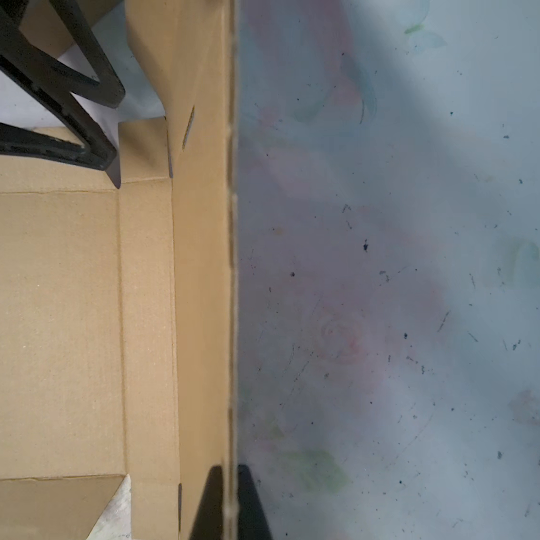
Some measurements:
the paper box at (23, 336) distance (gripper tips) = 20.2 centimeters
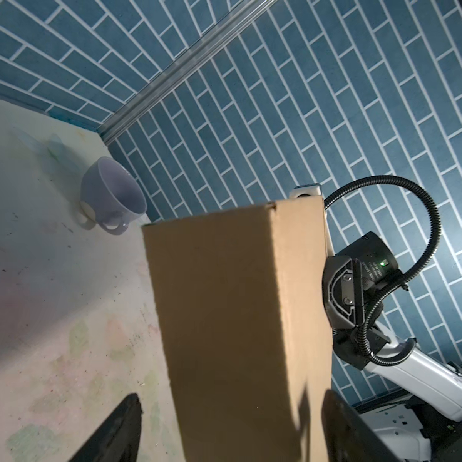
the pale cup at (113, 200) distance (gripper tips) = 42.3 centimeters
